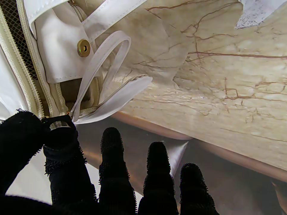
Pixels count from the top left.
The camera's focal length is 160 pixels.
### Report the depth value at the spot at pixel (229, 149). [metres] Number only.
0.463

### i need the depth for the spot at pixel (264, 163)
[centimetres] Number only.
44.5

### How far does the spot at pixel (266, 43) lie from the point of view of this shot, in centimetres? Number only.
14.3

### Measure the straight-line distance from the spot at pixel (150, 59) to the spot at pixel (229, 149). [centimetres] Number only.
37.2

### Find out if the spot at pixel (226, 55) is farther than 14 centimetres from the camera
yep

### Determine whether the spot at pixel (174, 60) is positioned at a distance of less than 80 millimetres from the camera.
nope

